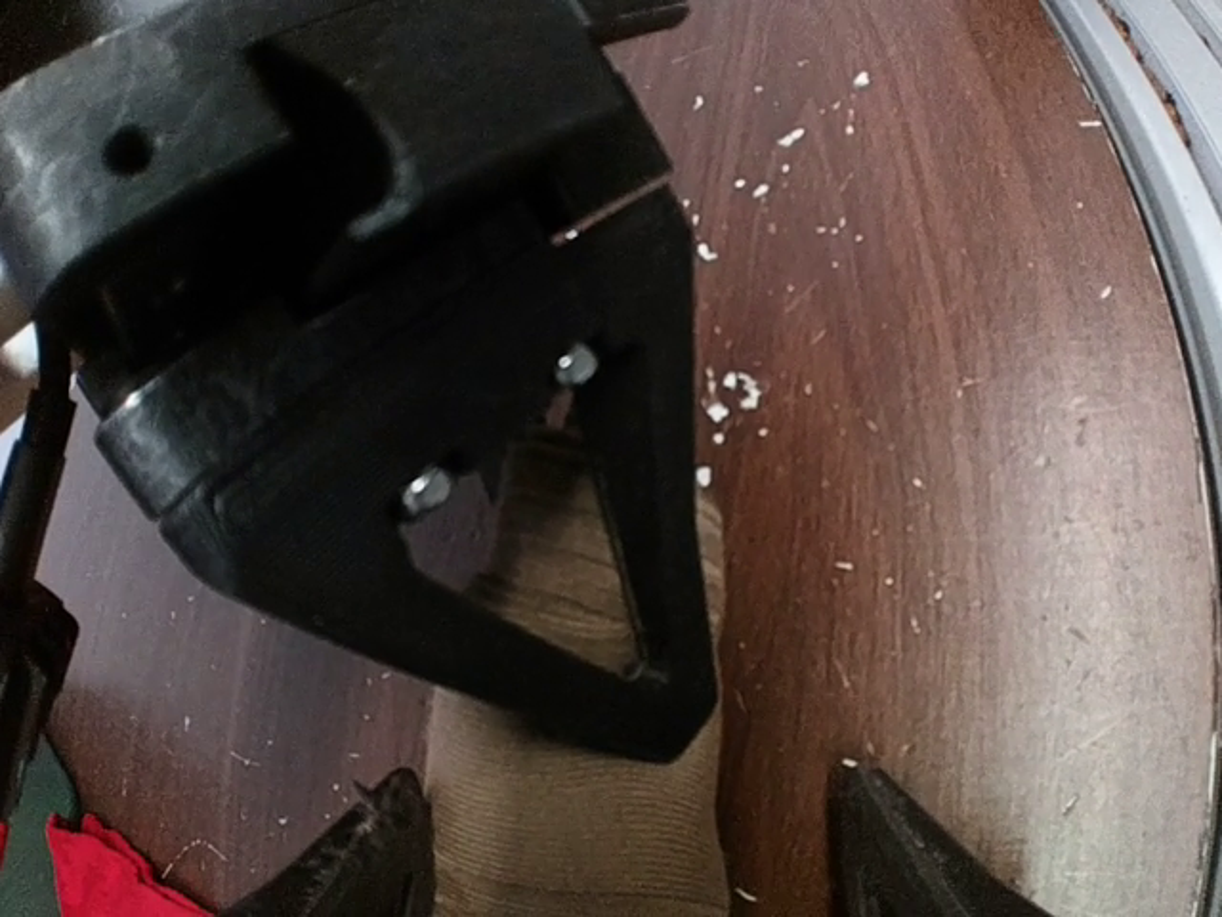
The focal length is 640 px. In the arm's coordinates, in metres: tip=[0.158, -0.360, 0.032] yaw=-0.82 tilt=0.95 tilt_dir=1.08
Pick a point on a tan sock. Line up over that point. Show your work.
Tan sock: pixel (548, 830)
Going straight down, the gripper lands at: (634, 805)
Offset right in the picture ≈ -0.006 m
Offset up in the picture ≈ -0.004 m
Picture right, in the arm's axes = (cos(yaw), sin(yaw)) = (cos(-0.82), sin(-0.82)) = (0.682, -0.731)
Picture up, in the arm's axes = (-sin(yaw), cos(yaw)) = (0.731, 0.682)
Move = offset right * picture right + offset up * picture up = -0.006 * (0.682, -0.731) + (-0.004) * (0.731, 0.682) = (-0.007, 0.002) m
Target = tip + move = (0.158, -0.360) + (-0.007, 0.002) = (0.151, -0.358) m
Length of the move = sqrt((-0.007)^2 + 0.002^2) = 0.007 m
Lined up to begin with (within 0.02 m)? 0.007 < 0.02, so yes
